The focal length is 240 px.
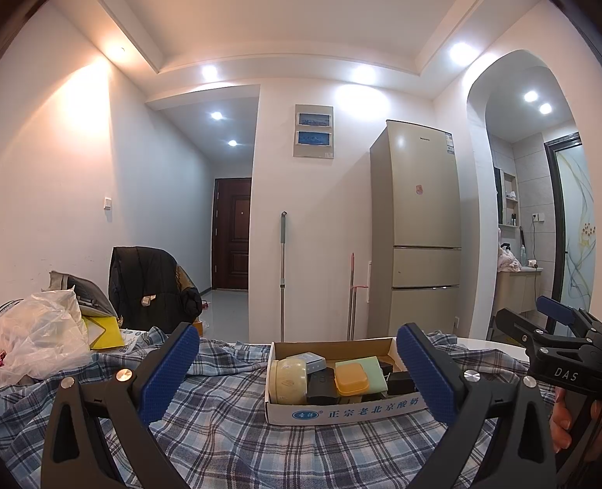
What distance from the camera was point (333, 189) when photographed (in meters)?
1.82

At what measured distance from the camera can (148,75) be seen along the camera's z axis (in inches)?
57.52

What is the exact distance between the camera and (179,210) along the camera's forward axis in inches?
118.75

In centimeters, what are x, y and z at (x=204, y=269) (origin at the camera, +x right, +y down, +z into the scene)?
(-174.8, 44.1, 408.2)

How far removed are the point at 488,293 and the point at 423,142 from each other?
1.23m

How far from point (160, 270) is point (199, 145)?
280.6cm

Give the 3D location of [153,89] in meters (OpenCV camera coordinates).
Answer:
(-1.472, -1.593, 1.681)

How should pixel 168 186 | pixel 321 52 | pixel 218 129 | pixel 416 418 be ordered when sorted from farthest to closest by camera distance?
1. pixel 218 129
2. pixel 168 186
3. pixel 321 52
4. pixel 416 418

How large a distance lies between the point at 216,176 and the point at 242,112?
2225 mm

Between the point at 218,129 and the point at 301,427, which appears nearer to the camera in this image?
the point at 301,427

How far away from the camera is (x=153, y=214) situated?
2334 mm

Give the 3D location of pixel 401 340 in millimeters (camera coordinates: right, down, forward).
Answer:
(46, 44, 96)

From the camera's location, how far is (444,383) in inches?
2.36

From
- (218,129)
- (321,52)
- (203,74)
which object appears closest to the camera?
(321,52)

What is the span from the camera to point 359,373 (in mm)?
286

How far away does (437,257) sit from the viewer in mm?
1329

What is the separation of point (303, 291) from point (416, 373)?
173.8cm

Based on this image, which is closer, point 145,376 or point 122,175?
point 145,376

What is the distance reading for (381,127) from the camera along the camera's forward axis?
183.2 cm

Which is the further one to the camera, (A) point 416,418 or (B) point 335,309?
(B) point 335,309

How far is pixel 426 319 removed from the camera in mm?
1334

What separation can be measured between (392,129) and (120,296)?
2.01 meters

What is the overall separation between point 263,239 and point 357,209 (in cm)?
75.6
